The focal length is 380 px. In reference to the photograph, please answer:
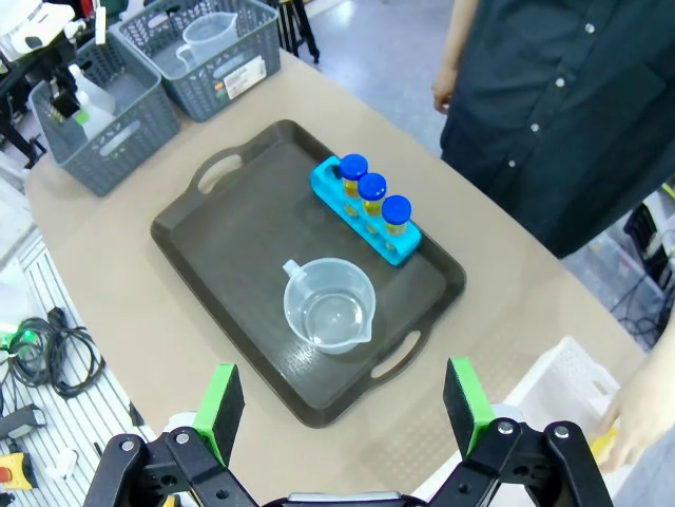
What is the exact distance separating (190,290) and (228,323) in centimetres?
7.1

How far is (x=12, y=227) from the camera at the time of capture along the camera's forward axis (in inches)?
28.88

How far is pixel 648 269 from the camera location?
1242mm

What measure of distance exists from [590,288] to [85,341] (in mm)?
1751

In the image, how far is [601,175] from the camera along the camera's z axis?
1.591 feet

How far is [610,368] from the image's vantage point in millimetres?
454

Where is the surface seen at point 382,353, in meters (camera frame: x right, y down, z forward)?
(0.057, 0.119, 0.481)

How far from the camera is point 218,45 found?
0.573 meters

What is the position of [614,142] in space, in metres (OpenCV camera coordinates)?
(0.395, -0.169, 0.429)

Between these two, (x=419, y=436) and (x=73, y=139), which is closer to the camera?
(x=419, y=436)

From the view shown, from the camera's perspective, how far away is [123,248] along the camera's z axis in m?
0.556

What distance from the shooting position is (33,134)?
1797 mm

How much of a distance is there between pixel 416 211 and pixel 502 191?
8.45 inches

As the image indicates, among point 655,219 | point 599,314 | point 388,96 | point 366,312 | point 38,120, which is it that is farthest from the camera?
point 388,96

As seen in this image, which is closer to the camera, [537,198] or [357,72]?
[537,198]

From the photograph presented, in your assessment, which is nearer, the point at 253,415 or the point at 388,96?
the point at 253,415

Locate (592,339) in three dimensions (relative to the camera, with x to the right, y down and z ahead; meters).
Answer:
(0.375, 0.117, 0.471)

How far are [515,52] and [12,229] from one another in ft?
3.800

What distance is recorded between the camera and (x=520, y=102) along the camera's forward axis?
1.641 feet

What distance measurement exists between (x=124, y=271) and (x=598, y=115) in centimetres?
74.1

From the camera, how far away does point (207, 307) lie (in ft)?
1.587

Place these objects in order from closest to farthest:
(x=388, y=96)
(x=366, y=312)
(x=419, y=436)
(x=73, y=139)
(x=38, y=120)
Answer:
1. (x=366, y=312)
2. (x=419, y=436)
3. (x=38, y=120)
4. (x=73, y=139)
5. (x=388, y=96)

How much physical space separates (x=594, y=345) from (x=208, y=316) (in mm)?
565
